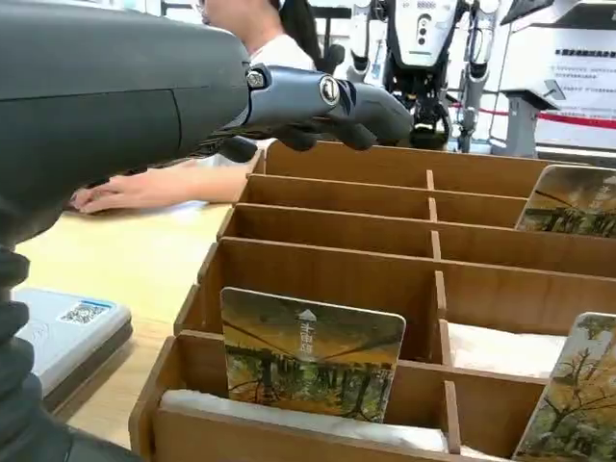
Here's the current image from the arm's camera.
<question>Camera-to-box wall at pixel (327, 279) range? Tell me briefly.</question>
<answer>The depth is 6.7 in.</answer>
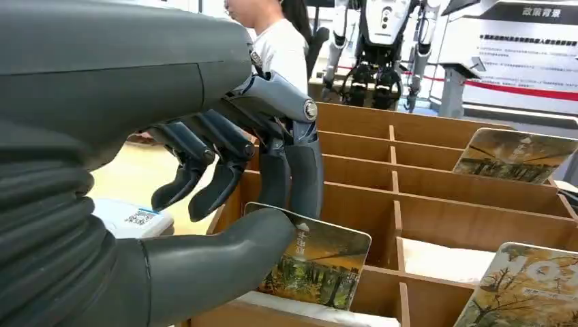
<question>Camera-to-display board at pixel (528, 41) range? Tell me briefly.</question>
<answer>The depth is 147.1 in.</answer>
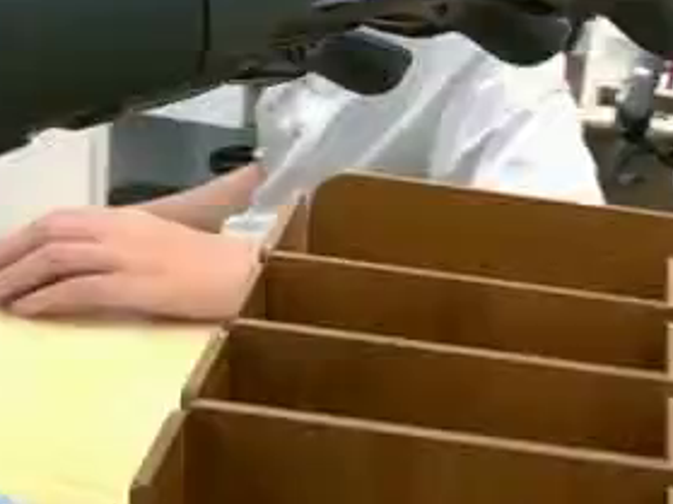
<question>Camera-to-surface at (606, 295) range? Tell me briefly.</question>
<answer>The depth is 9.8 in.</answer>
